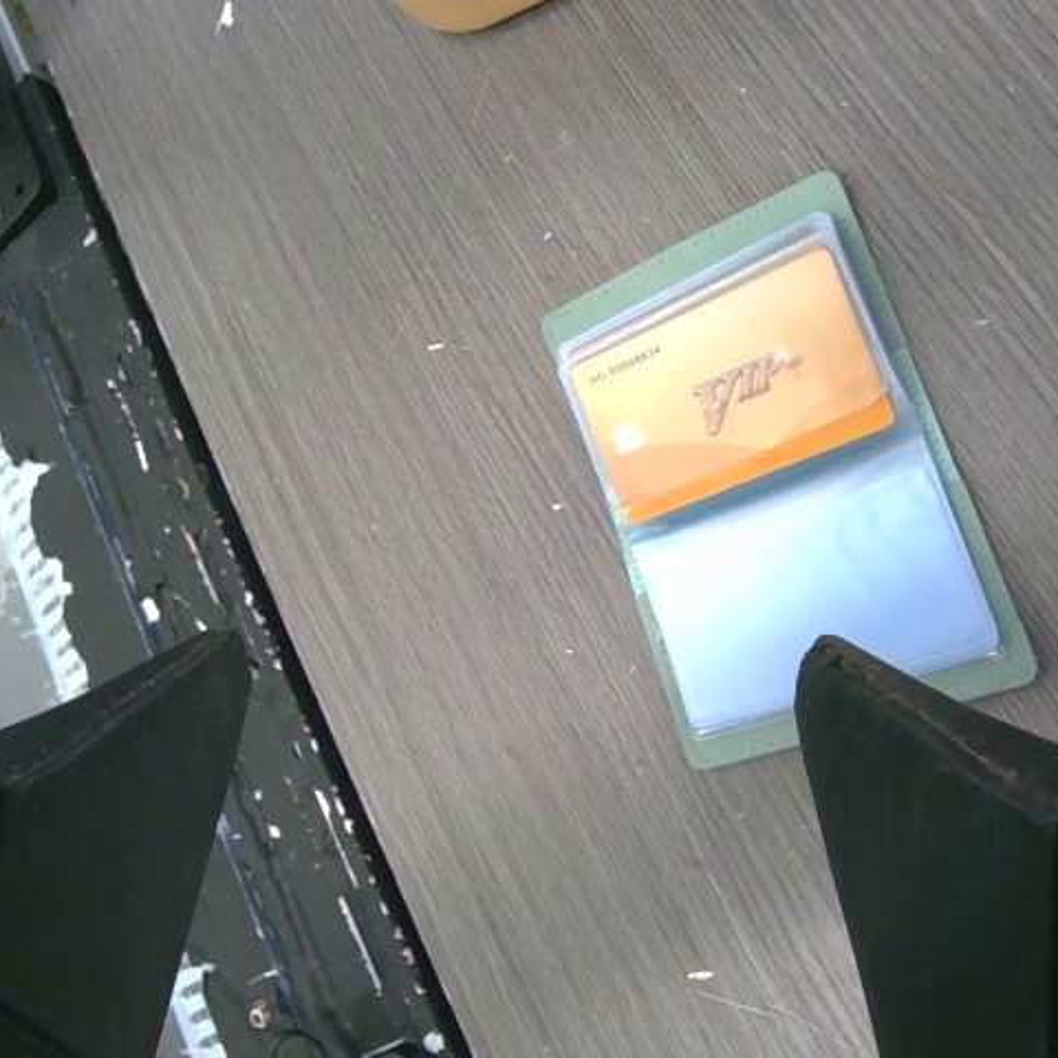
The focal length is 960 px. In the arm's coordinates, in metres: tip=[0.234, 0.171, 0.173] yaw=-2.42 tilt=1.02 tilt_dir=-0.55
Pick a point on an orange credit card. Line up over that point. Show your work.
Orange credit card: pixel (741, 386)
Going straight down, the gripper lands at: (746, 635)
Gap right in the image ~ 0.004 m
Gap up in the image ~ 0.073 m
Image right, in the arm's axes = (cos(yaw), sin(yaw)) = (cos(-2.42), sin(-2.42)) = (-0.751, -0.661)
Image up, in the arm's axes = (-sin(yaw), cos(yaw)) = (0.661, -0.751)
Move = gap right * image right + gap up * image up = 0.004 * (-0.751, -0.661) + 0.073 * (0.661, -0.751) = (0.045, -0.057) m
Target = tip + move = (0.234, 0.171) + (0.045, -0.057) = (0.279, 0.114) m
Distance to move = sqrt(0.045**2 + (-0.057)**2) = 0.073 m
Lined up to begin with (within 0.02 m)? 0.073 >= 0.02, so no
